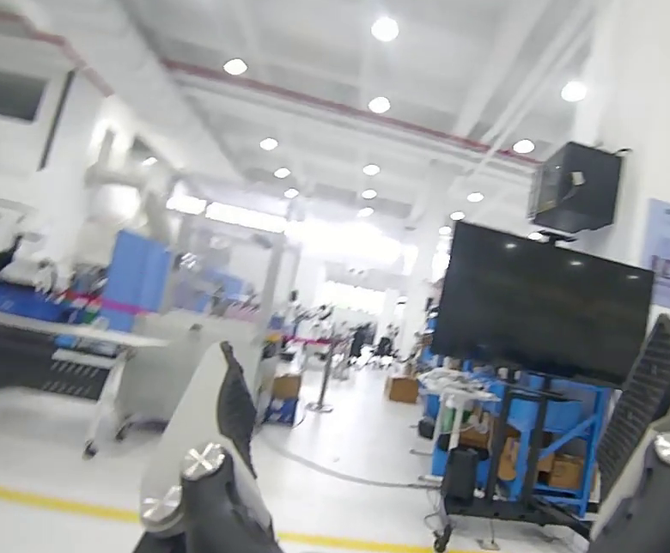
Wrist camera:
1. Compute the norm of the vector from the spot at pixel (290, 444) to the spot at pixel (227, 302).
1. 3.0 ft
2. 4.4 ft
3. 6.4 ft
4. 2.0 ft
2. 4.4 ft
2. What's the length of the vector from the spot at pixel (70, 84) to the spot at pixel (40, 166)?
1. 26.6 ft
2. 14.7 ft
3. 4.5 ft
4. 8.1 ft
3. 4.5 ft
3. What's the camera depth reading for the spot at pixel (227, 302)?
1. 6.4 ft
2. 12.2 ft
2. 12.2 ft
4. Estimate depth: the spot at pixel (70, 84).
1. 34.5 ft
2. 11.1 ft
3. 16.2 ft
4. 23.6 ft
4. 23.6 ft
5. Work out how far the spot at pixel (417, 166) is from the spot at pixel (76, 132).
1. 18.4 ft
2. 36.6 ft
1. 18.4 ft
